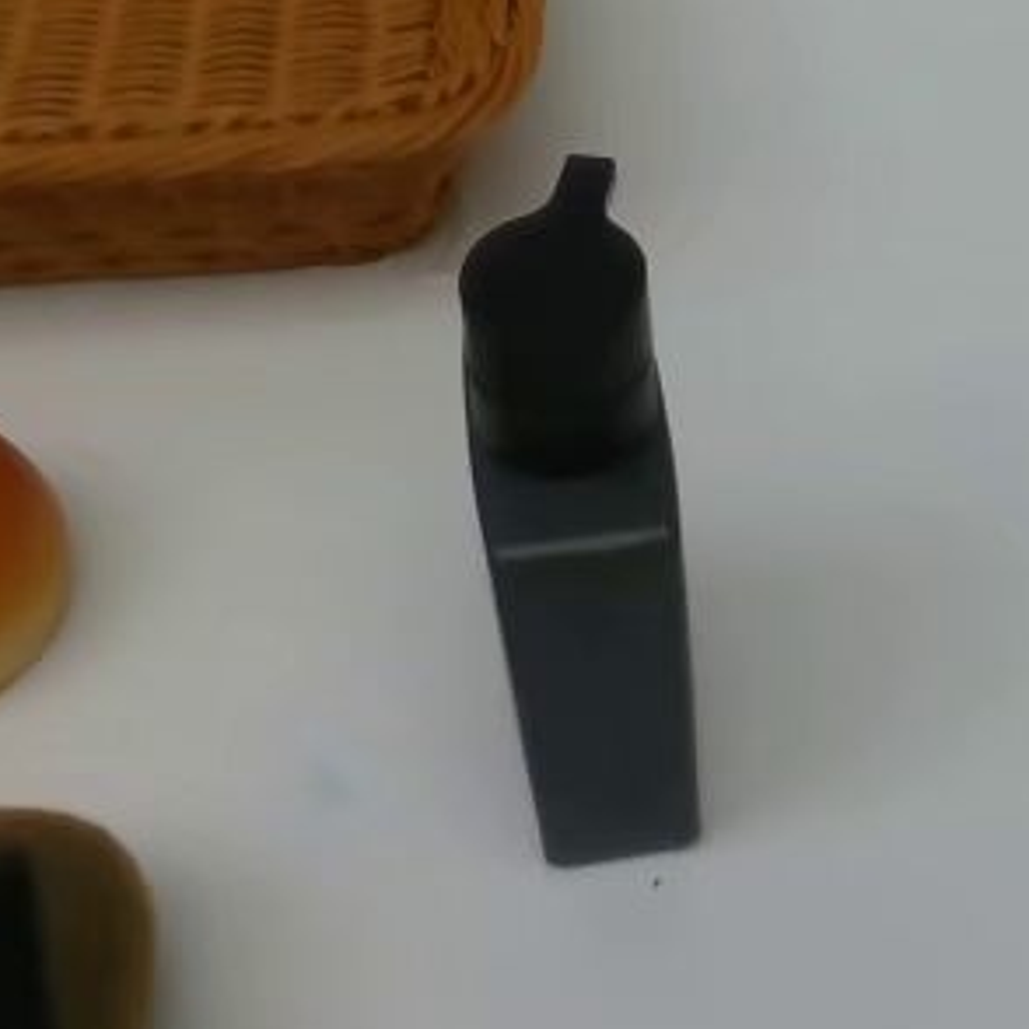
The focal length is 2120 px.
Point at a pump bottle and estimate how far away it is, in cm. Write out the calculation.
Position in the image: (582, 596)
Endpoints: (481, 524), (675, 496)
Span in the image = √((675 − 481)² + (524 − 496)²) = 196 px
True span ≈ 3.3 cm
Distance from the camera = focal length × true span ÷ span in the image = 2120 × 3.3 ÷ 196 = 35.7 cm
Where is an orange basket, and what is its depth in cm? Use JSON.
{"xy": [54, 1], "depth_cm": 63.8}
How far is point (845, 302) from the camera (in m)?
0.55
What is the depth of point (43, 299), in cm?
55.2
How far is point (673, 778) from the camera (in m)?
0.41
